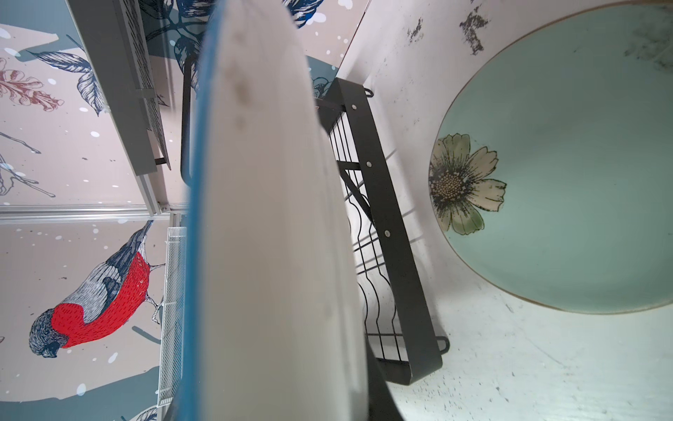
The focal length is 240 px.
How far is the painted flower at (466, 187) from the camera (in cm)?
23.5
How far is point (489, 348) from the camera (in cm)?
24.5
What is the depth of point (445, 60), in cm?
28.6
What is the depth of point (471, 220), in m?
0.239
